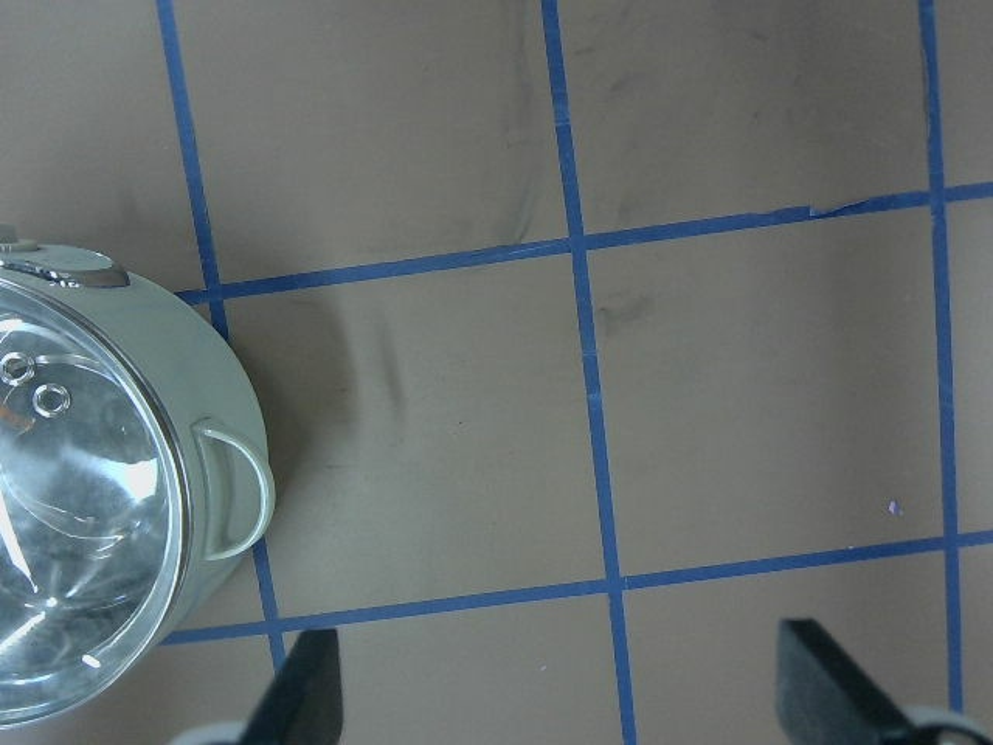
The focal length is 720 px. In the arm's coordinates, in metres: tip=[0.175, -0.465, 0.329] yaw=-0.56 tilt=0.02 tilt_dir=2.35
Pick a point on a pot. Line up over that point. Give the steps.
Pot: at (135, 477)
Going straight down, the gripper lands at: (526, 414)
Offset right in the picture ≈ -0.245 m
Offset up in the picture ≈ -0.029 m
Picture right, in the arm's axes = (cos(yaw), sin(yaw)) = (cos(-0.56), sin(-0.56)) = (0.847, -0.531)
Picture up, in the arm's axes = (-sin(yaw), cos(yaw)) = (0.531, 0.847)
Move = offset right * picture right + offset up * picture up = -0.245 * (0.847, -0.531) + (-0.029) * (0.531, 0.847) = (-0.223, 0.106) m
New position = tip + move = (0.175, -0.465) + (-0.223, 0.106) = (-0.048, -0.359) m
Length of the move = sqrt((-0.223)^2 + 0.106^2) = 0.247 m
Already lined up (within 0.02 m)? 0.247 >= 0.02, so no
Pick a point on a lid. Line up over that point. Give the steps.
Lid: at (90, 480)
Going straight down, the gripper lands at: (526, 414)
Offset right in the picture ≈ -0.272 m
Offset up in the picture ≈ -0.029 m
Picture right, in the arm's axes = (cos(yaw), sin(yaw)) = (cos(-0.56), sin(-0.56)) = (0.847, -0.531)
Picture up, in the arm's axes = (-sin(yaw), cos(yaw)) = (0.531, 0.847)
Move = offset right * picture right + offset up * picture up = -0.272 * (0.847, -0.531) + (-0.029) * (0.531, 0.847) = (-0.246, 0.120) m
New position = tip + move = (0.175, -0.465) + (-0.246, 0.120) = (-0.071, -0.345) m
Length of the move = sqrt((-0.246)^2 + 0.120^2) = 0.274 m
Already lined up (within 0.02 m)? 0.274 >= 0.02, so no
